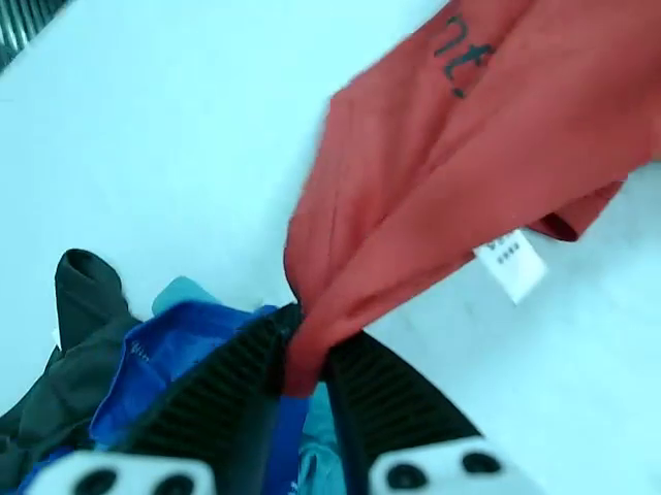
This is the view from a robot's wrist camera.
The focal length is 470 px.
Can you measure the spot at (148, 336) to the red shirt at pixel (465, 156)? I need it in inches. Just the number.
8.4
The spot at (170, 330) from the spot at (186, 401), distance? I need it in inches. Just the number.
7.5
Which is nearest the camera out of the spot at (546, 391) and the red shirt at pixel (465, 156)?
red shirt at pixel (465, 156)
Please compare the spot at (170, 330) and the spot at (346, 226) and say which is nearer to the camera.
spot at (346, 226)
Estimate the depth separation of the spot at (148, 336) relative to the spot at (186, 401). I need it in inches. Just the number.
6.9
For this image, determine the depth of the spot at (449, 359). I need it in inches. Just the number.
8.6
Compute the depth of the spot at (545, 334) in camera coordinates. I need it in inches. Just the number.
8.0
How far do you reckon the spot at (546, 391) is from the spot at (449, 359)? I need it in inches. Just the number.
1.7
